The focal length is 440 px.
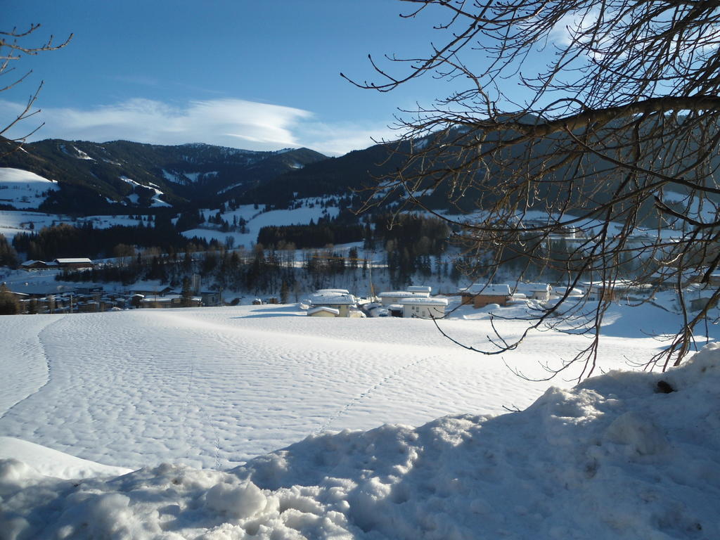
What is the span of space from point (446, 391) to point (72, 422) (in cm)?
717

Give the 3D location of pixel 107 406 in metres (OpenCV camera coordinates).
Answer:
(-5.01, 2.70, 8.66)

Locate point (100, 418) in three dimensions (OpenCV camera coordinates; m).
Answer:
(-4.71, 2.68, 7.91)

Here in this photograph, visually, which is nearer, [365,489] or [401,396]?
[365,489]

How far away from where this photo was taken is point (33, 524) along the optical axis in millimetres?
2035

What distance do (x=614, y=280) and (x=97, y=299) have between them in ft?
207

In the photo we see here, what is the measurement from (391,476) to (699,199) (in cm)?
325

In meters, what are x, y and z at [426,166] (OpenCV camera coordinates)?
(0.56, -0.87, 3.69)

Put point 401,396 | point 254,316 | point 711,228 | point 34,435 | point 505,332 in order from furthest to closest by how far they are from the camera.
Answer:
point 254,316 > point 505,332 > point 401,396 > point 34,435 > point 711,228

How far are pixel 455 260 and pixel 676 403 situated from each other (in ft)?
6.06

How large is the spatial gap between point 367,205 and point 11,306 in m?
49.9

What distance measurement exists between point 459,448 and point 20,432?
7.78 metres

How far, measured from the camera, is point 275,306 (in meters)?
39.8

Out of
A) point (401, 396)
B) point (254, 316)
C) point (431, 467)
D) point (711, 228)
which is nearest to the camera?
point (711, 228)

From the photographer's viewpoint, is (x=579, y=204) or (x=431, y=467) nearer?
(x=431, y=467)

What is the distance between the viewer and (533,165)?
3.40 metres

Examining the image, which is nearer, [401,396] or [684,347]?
[684,347]

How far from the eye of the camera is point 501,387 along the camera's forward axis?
388 inches

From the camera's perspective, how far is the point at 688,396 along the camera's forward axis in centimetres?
297

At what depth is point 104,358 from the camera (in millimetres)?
13883

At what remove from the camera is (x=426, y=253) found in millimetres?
62375

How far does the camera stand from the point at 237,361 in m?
13.2

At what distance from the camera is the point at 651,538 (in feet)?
6.31
